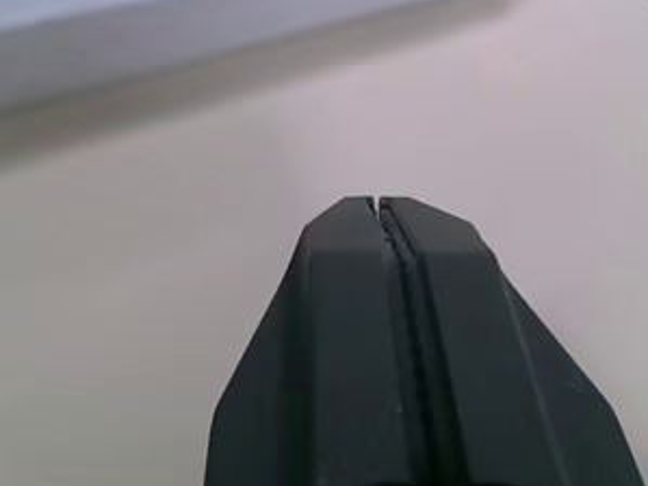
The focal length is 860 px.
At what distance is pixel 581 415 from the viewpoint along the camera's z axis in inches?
2.64

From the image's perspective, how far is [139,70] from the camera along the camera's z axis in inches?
5.78

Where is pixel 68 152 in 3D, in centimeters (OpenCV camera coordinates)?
(-4.1, -1.4, 13.5)

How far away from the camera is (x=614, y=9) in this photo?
21.4 cm

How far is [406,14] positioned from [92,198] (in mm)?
85

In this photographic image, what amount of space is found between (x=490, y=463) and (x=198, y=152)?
0.097 m

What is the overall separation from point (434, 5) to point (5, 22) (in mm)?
99

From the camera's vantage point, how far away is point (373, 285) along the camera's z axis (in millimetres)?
73

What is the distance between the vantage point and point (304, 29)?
0.166m

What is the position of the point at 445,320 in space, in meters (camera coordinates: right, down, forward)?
(0.010, 0.006, 0.069)

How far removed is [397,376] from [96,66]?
9.4 centimetres

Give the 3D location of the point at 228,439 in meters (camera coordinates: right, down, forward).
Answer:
(-0.007, 0.015, 0.066)

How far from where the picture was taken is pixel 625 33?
212 mm

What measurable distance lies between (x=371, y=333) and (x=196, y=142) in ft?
0.281

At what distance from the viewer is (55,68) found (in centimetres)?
13.4

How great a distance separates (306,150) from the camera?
0.510ft

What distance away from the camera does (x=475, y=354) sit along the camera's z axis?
67 millimetres
